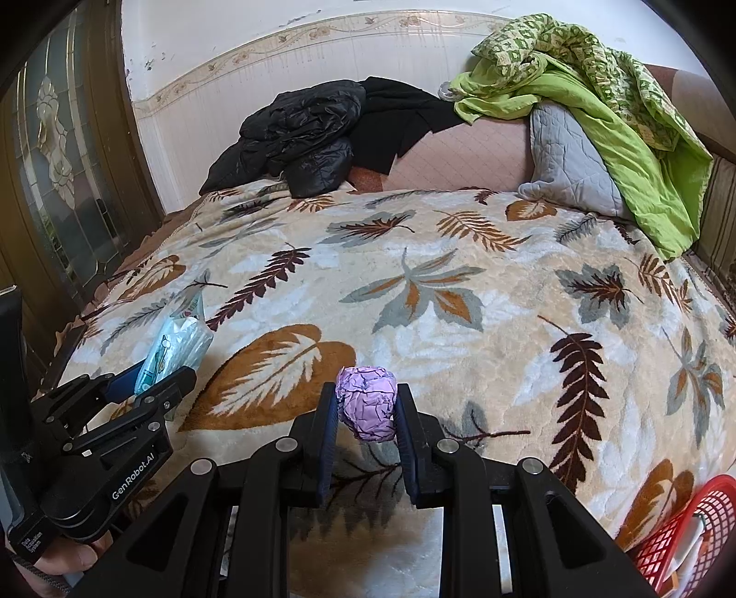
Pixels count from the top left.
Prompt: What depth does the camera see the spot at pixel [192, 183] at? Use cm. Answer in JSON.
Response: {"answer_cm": 97}

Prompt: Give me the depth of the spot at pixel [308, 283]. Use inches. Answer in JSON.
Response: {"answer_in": 14}

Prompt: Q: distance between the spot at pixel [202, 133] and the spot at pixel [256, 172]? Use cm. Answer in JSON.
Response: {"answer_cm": 53}

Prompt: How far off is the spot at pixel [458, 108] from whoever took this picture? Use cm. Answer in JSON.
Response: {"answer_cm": 55}

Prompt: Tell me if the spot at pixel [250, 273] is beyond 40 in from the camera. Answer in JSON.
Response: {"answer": false}

